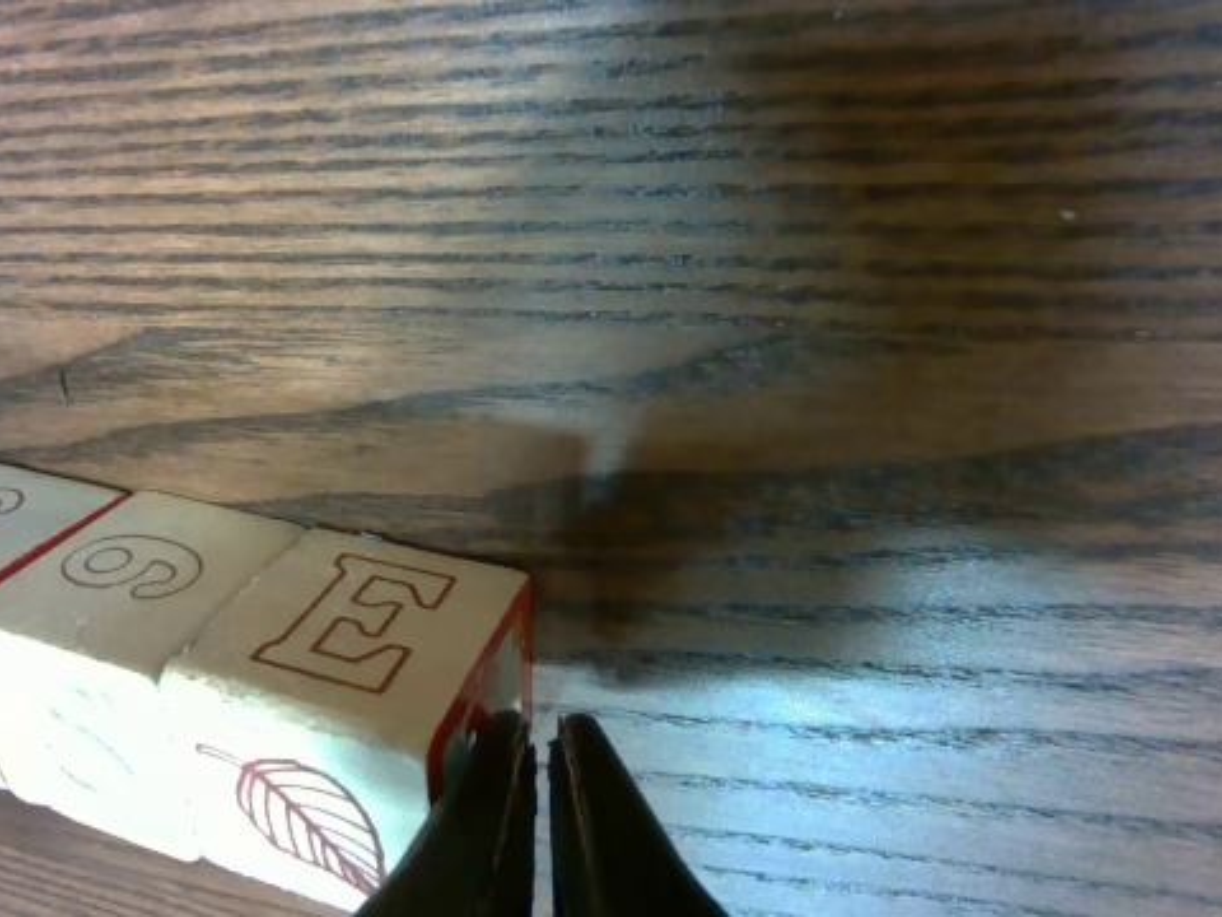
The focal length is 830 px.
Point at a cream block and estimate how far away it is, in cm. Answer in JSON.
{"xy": [67, 638], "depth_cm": 8.9}
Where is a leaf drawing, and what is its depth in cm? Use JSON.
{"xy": [304, 813], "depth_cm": 8.6}
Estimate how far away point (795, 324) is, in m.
0.079
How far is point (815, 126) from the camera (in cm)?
7.1
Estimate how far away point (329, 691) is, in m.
0.082
